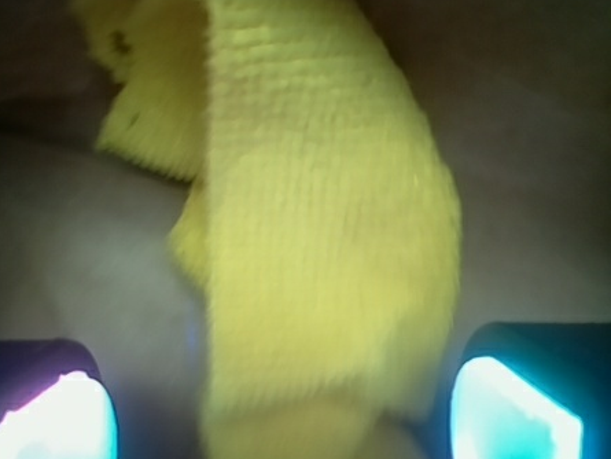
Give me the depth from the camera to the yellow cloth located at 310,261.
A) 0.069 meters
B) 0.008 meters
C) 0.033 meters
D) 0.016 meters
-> A
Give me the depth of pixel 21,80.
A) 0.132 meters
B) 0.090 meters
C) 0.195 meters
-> B
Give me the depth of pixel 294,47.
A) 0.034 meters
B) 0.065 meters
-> B
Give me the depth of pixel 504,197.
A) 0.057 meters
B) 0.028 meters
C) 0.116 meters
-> C
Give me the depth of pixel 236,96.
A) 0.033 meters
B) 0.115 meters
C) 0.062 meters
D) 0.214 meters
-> C
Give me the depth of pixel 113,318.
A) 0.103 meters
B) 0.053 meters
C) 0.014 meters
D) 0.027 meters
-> A
